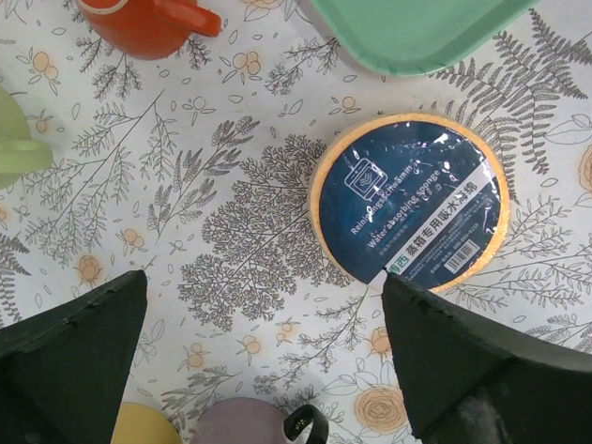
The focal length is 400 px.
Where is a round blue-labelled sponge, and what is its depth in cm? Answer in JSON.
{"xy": [410, 199], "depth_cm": 21.8}
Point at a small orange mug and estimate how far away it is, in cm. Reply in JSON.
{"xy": [141, 23], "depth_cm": 21.5}
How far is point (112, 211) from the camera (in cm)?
28.9
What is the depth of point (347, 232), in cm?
22.7
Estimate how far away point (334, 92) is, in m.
0.247
